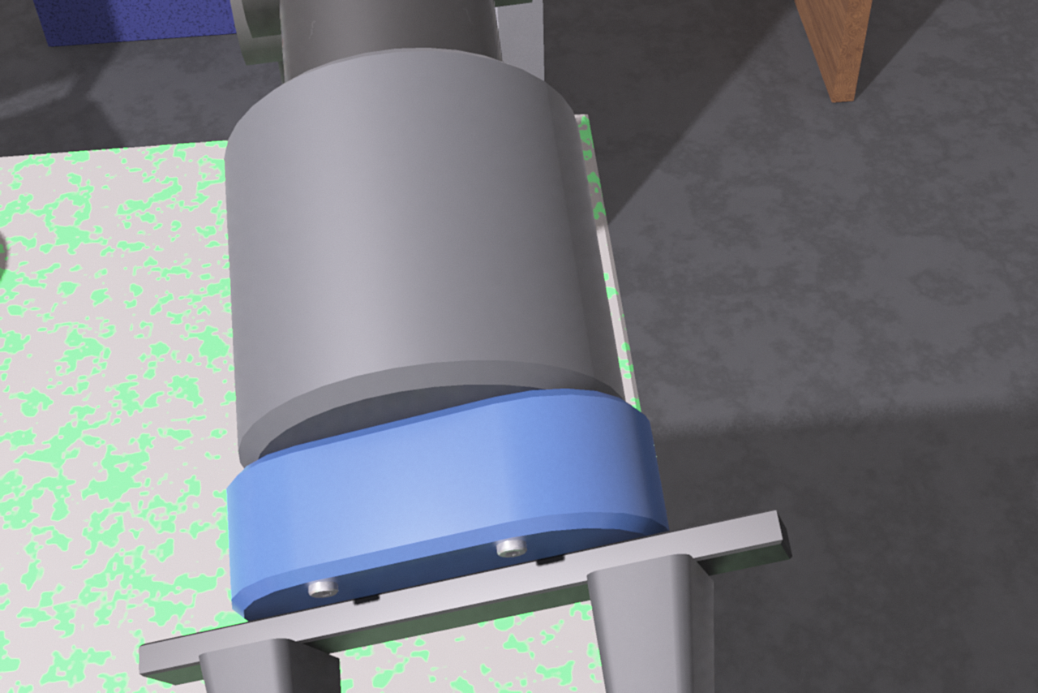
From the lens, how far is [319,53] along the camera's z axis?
0.906 ft

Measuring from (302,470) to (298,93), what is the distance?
6.9 cm

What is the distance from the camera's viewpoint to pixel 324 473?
240mm

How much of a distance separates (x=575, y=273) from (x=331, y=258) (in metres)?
0.044

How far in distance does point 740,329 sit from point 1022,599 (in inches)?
17.87

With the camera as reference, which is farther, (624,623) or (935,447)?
(935,447)

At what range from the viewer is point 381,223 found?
0.240 m

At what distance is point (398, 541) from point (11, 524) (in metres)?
0.350

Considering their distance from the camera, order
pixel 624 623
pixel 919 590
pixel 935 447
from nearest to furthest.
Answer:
1. pixel 624 623
2. pixel 919 590
3. pixel 935 447

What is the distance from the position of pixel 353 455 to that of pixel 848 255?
160.3 centimetres

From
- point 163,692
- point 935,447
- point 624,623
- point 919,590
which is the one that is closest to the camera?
point 624,623

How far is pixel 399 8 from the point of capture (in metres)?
0.275

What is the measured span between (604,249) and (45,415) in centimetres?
24.7

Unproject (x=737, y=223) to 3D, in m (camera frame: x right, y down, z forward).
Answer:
(0.283, -0.159, 1.819)

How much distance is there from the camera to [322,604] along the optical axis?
250 millimetres

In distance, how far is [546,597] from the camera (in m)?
0.242

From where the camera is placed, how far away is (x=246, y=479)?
0.248 meters

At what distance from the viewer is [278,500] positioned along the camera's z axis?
24.2cm

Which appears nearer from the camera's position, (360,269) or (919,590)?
(360,269)

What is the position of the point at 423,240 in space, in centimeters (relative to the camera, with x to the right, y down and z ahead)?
(-1.6, -1.8, 23.8)

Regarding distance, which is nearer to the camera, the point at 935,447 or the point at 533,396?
the point at 533,396

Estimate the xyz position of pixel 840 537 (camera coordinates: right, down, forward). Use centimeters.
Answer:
(34.1, 20.3, 149.0)

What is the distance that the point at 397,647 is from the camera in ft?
1.619
